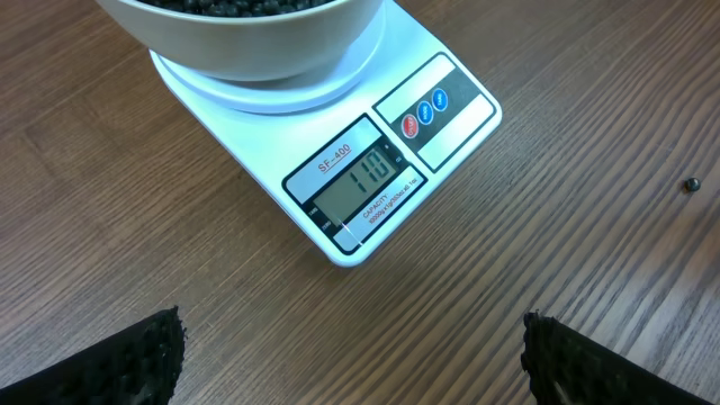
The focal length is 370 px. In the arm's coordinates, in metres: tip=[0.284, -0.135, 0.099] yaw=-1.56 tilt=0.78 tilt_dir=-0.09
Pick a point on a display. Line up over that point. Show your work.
Display: pixel (374, 170)
Where the gripper would land: (339, 327)
Error right in the image ≈ 0.016 m
Error up in the image ≈ 0.087 m
Image right, in the arm's axes = (cos(yaw), sin(yaw)) = (cos(-1.56), sin(-1.56)) = (0.011, -1.000)
Image up, in the arm's axes = (-sin(yaw), cos(yaw)) = (1.000, 0.011)
Move = error right × image right + error up × image up = 0.016 × (0.011, -1.000) + 0.087 × (1.000, 0.011) = (0.087, -0.015) m
Target = tip + move = (0.284, -0.135) + (0.087, -0.015) = (0.371, -0.150) m
Length of the move = √(0.087² + (-0.015)²) = 0.088 m
Lined up to begin with (within 0.02 m)? 0.088 ≥ 0.02, so no
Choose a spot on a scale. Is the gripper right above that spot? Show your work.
Scale: pixel (349, 135)
Where the gripper would land: (339, 327)
Error right in the image ≈ 0.001 m
Error up in the image ≈ 0.107 m
Image right, in the arm's axes = (cos(yaw), sin(yaw)) = (cos(-1.56), sin(-1.56)) = (0.011, -1.000)
Image up, in the arm's axes = (-sin(yaw), cos(yaw)) = (1.000, 0.011)
Move = error right × image right + error up × image up = 0.001 × (0.011, -1.000) + 0.107 × (1.000, 0.011) = (0.107, 0.000) m
Target = tip + move = (0.284, -0.135) + (0.107, 0.000) = (0.391, -0.135) m
Length of the move = √(0.107² + 0.000²) = 0.107 m
Lined up (within 0.02 m)? 0.107 ≥ 0.02, so no
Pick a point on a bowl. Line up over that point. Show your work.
Bowl: pixel (251, 48)
Where the gripper would land: (339, 327)
Error right in the image ≈ -0.043 m
Error up in the image ≈ 0.106 m
Image right, in the arm's axes = (cos(yaw), sin(yaw)) = (cos(-1.56), sin(-1.56)) = (0.011, -1.000)
Image up, in the arm's axes = (-sin(yaw), cos(yaw)) = (1.000, 0.011)
Move = error right × image right + error up × image up = -0.043 × (0.011, -1.000) + 0.106 × (1.000, 0.011) = (0.106, 0.044) m
Target = tip + move = (0.284, -0.135) + (0.106, 0.044) = (0.390, -0.091) m
Length of the move = √(0.106² + 0.044²) = 0.115 m
Lined up to begin with (within 0.02 m)? 0.115 ≥ 0.02, so no
